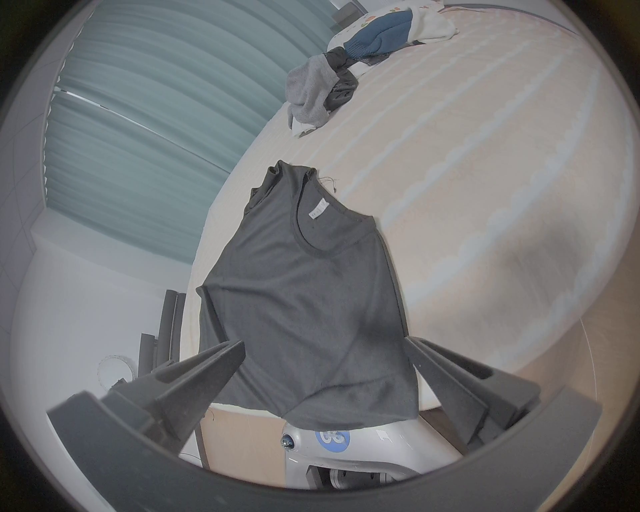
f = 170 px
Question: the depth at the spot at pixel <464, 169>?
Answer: 11.7 centimeters

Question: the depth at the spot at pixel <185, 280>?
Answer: 207.5 centimeters

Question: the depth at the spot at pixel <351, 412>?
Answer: 11.7 centimeters

